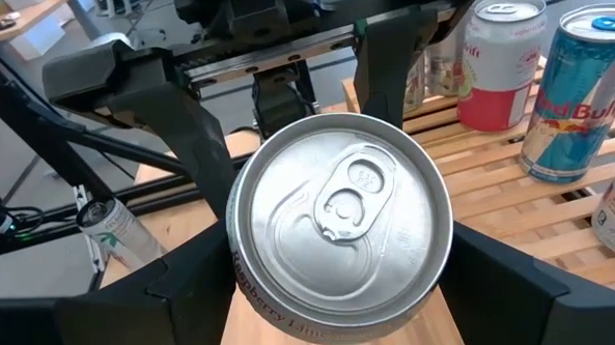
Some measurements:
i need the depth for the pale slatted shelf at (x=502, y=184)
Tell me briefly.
That's 0.314m.
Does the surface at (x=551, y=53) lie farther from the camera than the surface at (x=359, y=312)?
Yes
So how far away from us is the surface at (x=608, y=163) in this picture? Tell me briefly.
The camera is 0.299m from the surface at (x=608, y=163).
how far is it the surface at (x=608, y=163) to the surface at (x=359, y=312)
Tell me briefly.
Somewhere around 0.337m.
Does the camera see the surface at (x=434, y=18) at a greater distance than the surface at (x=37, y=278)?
No
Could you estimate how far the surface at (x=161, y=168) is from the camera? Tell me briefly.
The depth is 0.579m.
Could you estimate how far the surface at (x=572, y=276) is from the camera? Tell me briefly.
Roughly 0.065m from the viewpoint.
